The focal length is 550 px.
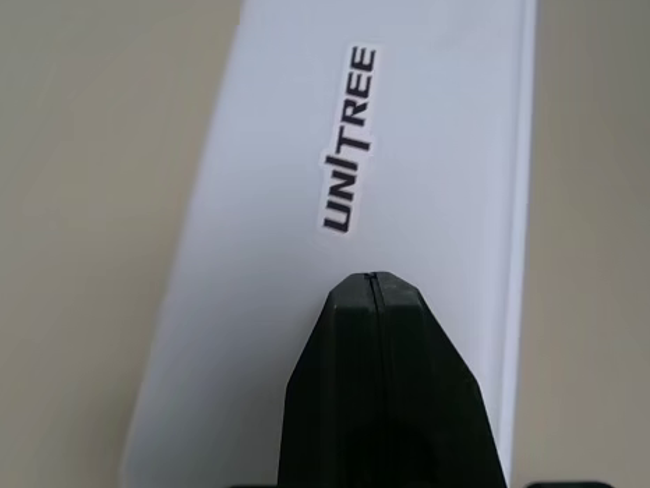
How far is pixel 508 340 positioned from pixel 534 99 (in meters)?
0.083

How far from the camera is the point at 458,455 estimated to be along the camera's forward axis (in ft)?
0.223

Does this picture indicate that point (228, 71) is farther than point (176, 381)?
Yes

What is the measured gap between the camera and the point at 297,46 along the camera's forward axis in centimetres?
18.2

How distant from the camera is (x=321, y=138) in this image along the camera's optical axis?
6.48 inches

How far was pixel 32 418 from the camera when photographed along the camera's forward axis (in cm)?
14.7

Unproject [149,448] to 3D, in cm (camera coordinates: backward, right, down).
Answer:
(-12.7, -4.1, 4.8)

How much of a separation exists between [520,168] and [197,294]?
104mm

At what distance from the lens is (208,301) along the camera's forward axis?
13.9 cm

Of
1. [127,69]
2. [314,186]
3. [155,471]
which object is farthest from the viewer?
[127,69]

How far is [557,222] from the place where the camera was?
0.544 ft

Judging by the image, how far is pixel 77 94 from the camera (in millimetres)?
187

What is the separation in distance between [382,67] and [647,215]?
0.094m

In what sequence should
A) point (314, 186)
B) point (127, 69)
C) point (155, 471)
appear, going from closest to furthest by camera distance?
point (155, 471), point (314, 186), point (127, 69)

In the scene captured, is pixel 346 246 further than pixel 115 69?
No

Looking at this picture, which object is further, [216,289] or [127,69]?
[127,69]

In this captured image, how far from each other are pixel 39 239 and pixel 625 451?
0.577 ft

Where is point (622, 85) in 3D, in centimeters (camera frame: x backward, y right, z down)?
(-18.3, 9.9, -5.2)

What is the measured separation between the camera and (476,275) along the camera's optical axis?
0.510 ft

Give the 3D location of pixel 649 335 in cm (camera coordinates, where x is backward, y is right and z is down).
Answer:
(-15.2, 9.1, 2.6)

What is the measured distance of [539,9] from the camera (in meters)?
0.197

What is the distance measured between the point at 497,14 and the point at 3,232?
175 mm

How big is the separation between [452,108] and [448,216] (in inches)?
1.52
